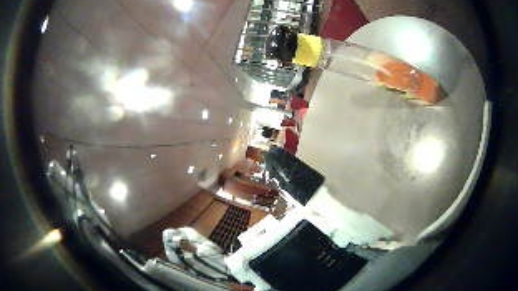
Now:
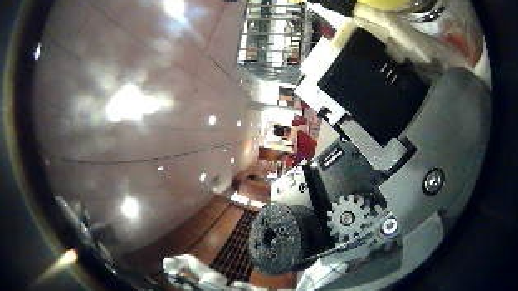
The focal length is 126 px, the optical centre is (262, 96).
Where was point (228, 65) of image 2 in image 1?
[225, 63]
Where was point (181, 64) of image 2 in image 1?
[181, 56]
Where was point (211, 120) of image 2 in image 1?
[204, 115]
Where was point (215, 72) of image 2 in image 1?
[212, 68]
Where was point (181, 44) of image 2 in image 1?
[184, 36]
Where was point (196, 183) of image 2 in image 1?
[184, 175]
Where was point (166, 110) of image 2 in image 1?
[163, 100]
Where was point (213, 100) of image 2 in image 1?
[208, 95]
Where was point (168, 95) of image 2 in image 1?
[166, 86]
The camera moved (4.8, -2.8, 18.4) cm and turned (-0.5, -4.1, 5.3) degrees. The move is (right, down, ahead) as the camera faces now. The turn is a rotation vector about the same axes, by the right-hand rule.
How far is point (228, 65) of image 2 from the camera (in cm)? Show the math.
Same point in image 1: (225, 63)
Lens distortion: small
Without the rotation = (225, 63) rotated by (0.5, 4.1, -5.3) degrees = (232, 66)
Parallax in x = 232 - 228 = 4 px, too small to triangulate
Depth by eye ≈ 379.0 cm
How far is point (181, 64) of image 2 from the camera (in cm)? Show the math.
Same point in image 1: (181, 56)
Lens distortion: too large to triangulate
Depth by eye ≈ 216.5 cm
